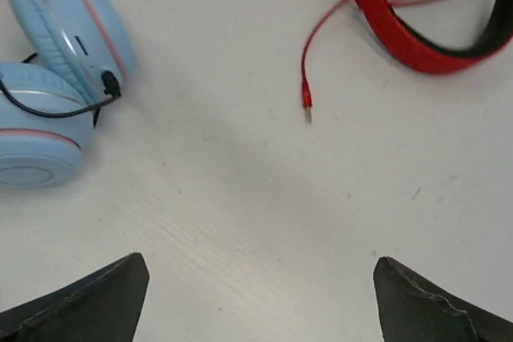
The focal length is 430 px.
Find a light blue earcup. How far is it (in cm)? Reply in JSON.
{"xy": [68, 18], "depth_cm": 25.0}
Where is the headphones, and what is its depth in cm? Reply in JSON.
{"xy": [14, 124], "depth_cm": 23.3}
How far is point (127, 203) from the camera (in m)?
0.314
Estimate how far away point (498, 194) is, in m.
0.403
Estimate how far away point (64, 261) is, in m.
0.297
